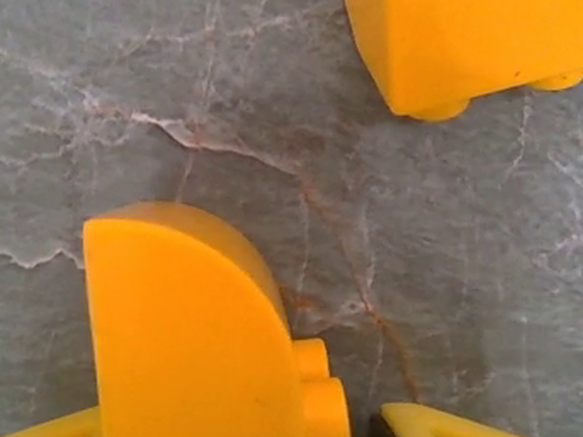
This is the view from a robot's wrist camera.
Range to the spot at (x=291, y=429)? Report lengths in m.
0.06
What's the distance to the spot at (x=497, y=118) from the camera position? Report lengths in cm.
9
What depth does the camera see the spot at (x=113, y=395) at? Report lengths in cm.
6
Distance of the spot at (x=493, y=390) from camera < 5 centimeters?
No
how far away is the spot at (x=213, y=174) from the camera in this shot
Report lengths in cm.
9
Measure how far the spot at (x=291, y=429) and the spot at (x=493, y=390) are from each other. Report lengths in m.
0.04
